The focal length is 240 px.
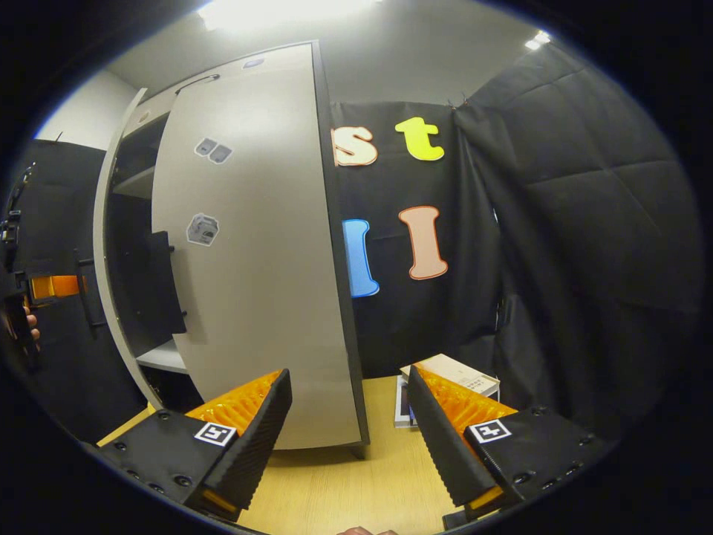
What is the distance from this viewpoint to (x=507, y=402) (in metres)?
0.70

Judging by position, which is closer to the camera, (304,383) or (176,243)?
(176,243)

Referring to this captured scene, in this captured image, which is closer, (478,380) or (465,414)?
(465,414)

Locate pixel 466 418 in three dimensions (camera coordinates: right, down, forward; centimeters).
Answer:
(5.0, 7.5, 7.5)

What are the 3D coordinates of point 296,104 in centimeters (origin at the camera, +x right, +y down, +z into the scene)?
(-8.0, -26.0, 24.5)

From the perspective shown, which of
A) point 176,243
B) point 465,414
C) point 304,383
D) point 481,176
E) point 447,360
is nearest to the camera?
point 465,414

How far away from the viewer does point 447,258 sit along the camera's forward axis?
883 mm

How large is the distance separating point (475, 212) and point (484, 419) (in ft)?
3.17

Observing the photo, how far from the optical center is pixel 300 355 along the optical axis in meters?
0.28

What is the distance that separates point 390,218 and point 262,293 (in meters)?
0.67

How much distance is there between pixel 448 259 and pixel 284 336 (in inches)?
30.57

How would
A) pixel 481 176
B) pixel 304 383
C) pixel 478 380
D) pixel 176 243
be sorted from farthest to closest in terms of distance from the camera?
pixel 481 176
pixel 478 380
pixel 304 383
pixel 176 243

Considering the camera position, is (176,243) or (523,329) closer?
(176,243)

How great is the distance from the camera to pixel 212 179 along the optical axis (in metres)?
0.23

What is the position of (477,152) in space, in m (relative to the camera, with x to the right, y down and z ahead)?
(0.521, -0.555, 0.792)

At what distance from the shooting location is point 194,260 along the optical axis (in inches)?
9.40

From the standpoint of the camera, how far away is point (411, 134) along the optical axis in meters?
0.85

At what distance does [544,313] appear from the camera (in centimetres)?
61.0

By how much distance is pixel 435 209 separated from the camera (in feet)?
2.85

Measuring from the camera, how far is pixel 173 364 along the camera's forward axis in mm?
335

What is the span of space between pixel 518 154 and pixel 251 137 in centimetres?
79.0

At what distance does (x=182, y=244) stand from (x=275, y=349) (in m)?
0.20

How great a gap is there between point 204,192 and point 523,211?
2.858ft
